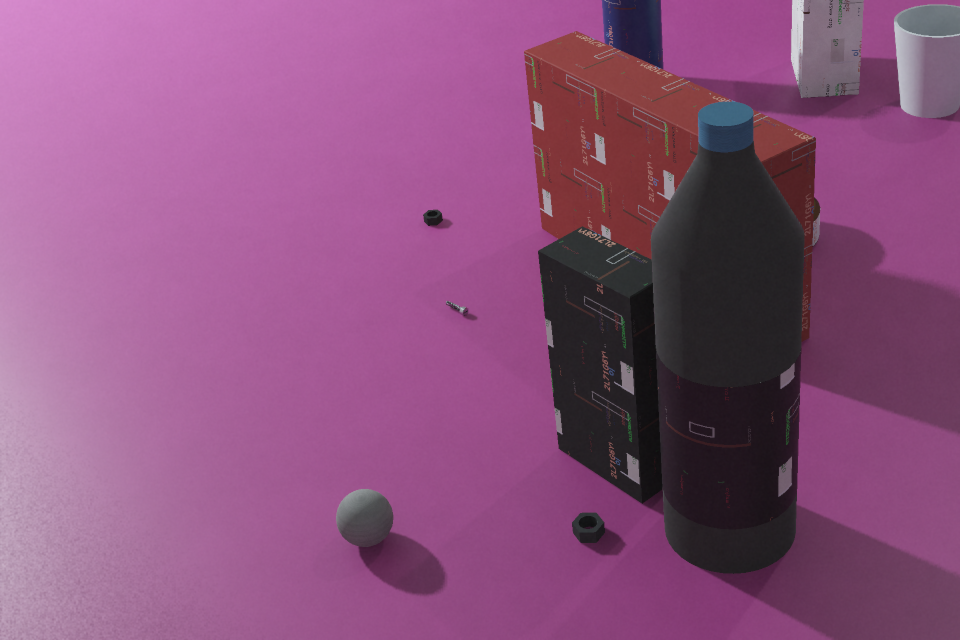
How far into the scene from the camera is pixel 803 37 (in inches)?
54.01

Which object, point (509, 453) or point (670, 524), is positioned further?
point (509, 453)

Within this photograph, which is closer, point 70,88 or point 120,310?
point 120,310

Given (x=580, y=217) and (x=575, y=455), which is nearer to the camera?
(x=575, y=455)

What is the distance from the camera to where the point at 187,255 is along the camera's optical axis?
4.224 ft

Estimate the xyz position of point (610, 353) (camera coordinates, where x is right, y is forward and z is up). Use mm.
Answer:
(86, 876, -22)

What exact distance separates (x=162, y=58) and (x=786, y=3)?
2.596 ft

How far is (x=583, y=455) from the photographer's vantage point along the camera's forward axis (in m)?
0.964

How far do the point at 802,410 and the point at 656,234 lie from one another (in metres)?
0.289

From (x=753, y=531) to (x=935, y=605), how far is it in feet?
0.391

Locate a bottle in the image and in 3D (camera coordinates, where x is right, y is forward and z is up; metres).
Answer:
(728,352), at (0.144, 0.765, -0.019)

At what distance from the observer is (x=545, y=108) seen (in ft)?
3.797

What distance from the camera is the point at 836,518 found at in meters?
0.898

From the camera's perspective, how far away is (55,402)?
1112mm

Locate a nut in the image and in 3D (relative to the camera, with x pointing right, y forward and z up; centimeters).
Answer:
(433, 217), at (-4.5, 127.6, 9.9)

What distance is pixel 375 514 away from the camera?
905 mm

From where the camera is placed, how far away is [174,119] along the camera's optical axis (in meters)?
1.550

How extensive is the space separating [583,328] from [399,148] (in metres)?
0.588

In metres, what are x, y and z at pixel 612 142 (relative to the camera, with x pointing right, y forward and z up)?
(0.109, 1.088, 0.146)
